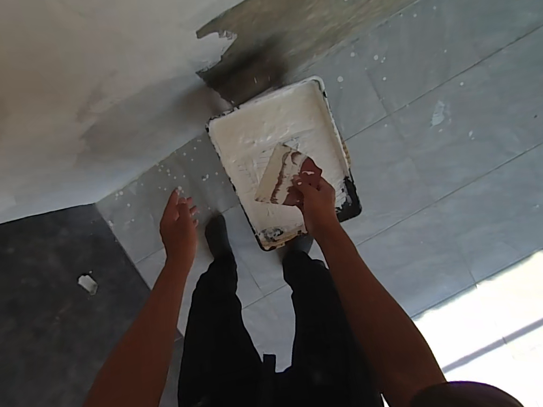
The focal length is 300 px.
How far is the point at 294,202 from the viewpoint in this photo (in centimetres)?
56.8

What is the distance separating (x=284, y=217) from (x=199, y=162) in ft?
1.802

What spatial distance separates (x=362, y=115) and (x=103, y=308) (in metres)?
1.377

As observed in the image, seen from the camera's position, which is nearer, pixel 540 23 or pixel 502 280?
pixel 540 23

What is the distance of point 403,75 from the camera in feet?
3.701

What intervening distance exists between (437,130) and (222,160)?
2.892 ft

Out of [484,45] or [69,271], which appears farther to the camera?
[69,271]

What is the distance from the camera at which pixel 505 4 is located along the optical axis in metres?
1.067

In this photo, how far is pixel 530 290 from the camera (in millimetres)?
1227

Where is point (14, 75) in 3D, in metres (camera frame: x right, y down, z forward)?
(-0.302, -0.151, 0.355)

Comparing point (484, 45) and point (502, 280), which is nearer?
point (484, 45)

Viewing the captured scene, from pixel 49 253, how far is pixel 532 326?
207.7cm

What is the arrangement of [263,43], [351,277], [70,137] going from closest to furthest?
[351,277], [70,137], [263,43]

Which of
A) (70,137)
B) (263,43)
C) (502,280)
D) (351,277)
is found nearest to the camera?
(351,277)

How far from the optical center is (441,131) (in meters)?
1.151

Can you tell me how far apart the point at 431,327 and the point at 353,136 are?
89.7 centimetres

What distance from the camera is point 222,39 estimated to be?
1.817 feet

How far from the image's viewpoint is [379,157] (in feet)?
3.871

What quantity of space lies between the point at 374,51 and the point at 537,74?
61.8cm

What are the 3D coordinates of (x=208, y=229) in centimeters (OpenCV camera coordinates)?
(-25.7, 10.7, 122.7)

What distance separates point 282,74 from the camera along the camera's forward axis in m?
0.969

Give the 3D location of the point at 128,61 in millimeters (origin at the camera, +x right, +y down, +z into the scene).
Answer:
(-214, -211, 449)

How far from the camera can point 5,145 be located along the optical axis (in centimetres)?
46.8
